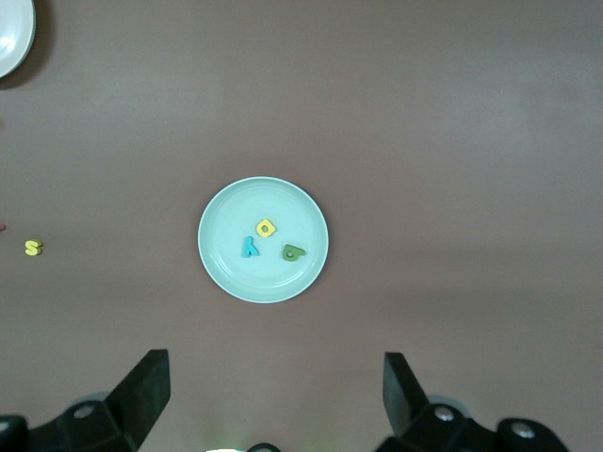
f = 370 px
Depth check: which is nearer the camera, the spot at (522, 160) or the spot at (307, 405)?
A) the spot at (522, 160) B) the spot at (307, 405)
A
Which is closest to the camera between the spot at (570, 388) and the spot at (375, 56)?
A) the spot at (375, 56) B) the spot at (570, 388)
A
Give me the depth of the spot at (451, 111).
A) 53.9 cm B) 34.3 cm
A
Tell me how far into the scene the spot at (177, 121) sits, measured from the camera.
A) 27.3 cm B) 54.5 cm C) 13.7 cm D) 6.9 cm
B
Can you tell how far the spot at (427, 277) is from the camera?
A) 58.8 cm B) 118.6 cm
A
